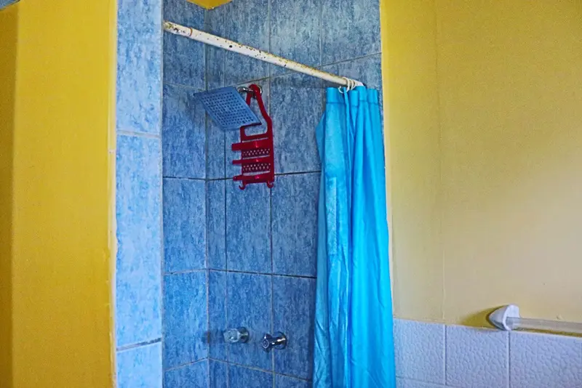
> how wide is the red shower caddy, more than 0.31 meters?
no
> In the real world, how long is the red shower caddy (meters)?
0.31 meters
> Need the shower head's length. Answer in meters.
0.21 meters
